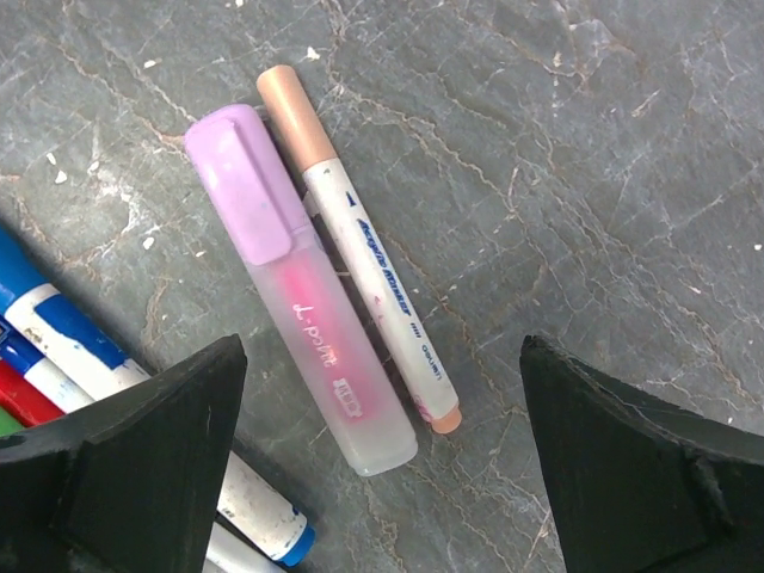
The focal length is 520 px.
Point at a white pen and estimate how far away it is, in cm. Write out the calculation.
Position in the image: (380, 287)
Opposite edges: (271, 70), (452, 430)
Span in pixels = √((452 − 271)² + (430 − 70)²) = 403 px
Physical span ≈ 12.4 cm
Depth = focal length × physical span ÷ span in pixels = 520 × 12.4 ÷ 403 = 16.0 cm
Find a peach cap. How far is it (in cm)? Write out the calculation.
Position in the image: (293, 102)
Opposite edges: (269, 70), (317, 162)
Span in pixels = √((317 − 269)² + (162 − 70)²) = 104 px
Physical span ≈ 3.0 cm
Depth = focal length × physical span ÷ span in pixels = 520 × 3.0 ÷ 104 = 15.0 cm
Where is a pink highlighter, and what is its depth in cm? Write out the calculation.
Position in the image: (302, 322)
Opposite edges: (213, 112), (391, 469)
Span in pixels = √((391 − 213)² + (469 − 112)²) = 399 px
Physical span ≈ 11.8 cm
Depth = focal length × physical span ÷ span in pixels = 520 × 11.8 ÷ 399 = 15.4 cm
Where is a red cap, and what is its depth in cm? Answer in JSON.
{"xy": [16, 392], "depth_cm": 14.8}
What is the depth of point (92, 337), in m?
0.148
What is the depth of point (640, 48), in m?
0.168
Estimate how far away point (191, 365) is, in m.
0.117
